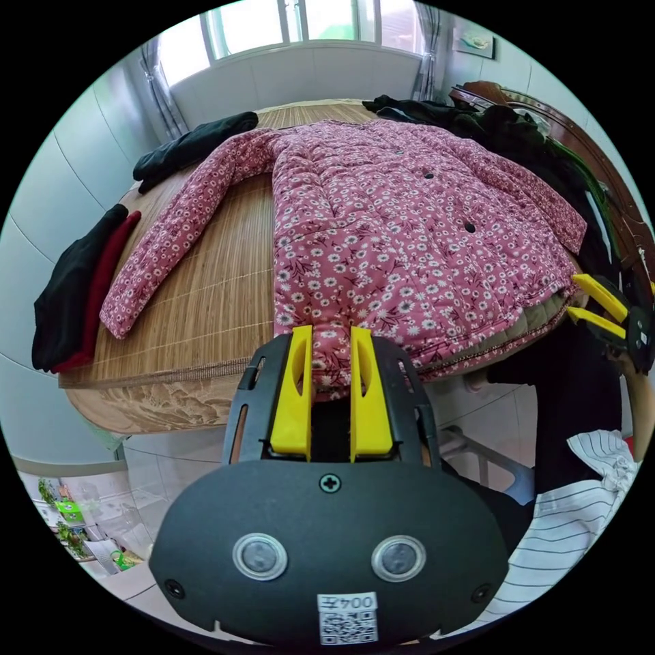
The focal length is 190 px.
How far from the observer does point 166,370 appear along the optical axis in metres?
0.186

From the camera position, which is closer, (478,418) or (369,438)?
(369,438)

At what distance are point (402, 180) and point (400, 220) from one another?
10.8cm

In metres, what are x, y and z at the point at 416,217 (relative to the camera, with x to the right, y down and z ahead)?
(0.110, -0.150, 0.206)

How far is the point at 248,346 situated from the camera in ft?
0.639

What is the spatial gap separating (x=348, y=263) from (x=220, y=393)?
209mm

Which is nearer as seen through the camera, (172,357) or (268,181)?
(172,357)

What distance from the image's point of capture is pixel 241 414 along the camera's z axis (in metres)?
0.071

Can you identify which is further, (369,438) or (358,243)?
(358,243)

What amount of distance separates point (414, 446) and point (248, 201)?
0.403 m

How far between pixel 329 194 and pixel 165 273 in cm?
27.4

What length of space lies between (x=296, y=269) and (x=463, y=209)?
0.273m

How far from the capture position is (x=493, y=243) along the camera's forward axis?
199 millimetres

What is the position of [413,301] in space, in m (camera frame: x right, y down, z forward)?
(0.076, -0.031, 0.167)

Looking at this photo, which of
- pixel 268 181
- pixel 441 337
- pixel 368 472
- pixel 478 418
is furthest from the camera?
pixel 478 418

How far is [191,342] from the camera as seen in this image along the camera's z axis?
0.652 feet

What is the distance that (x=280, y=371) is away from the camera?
87mm

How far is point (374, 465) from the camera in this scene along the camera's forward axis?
0.165 ft

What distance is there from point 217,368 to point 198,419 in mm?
139

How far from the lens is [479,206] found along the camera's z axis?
0.220 m

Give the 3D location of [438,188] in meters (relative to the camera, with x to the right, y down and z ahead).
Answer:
(0.173, -0.235, 0.228)

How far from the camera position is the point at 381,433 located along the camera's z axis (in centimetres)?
6.5

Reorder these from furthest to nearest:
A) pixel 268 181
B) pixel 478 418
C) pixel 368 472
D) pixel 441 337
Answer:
pixel 478 418 → pixel 268 181 → pixel 441 337 → pixel 368 472
